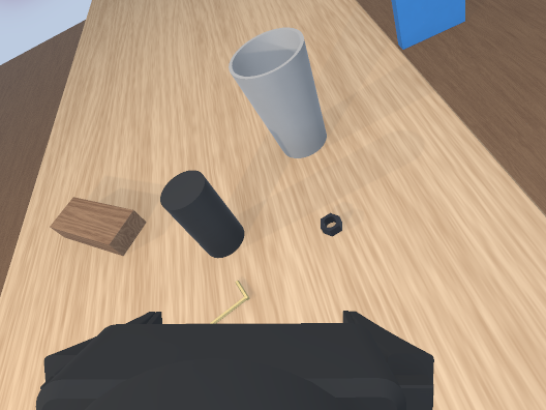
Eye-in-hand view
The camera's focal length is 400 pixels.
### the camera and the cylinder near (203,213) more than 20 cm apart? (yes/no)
yes

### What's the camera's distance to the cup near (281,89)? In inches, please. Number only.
13.0

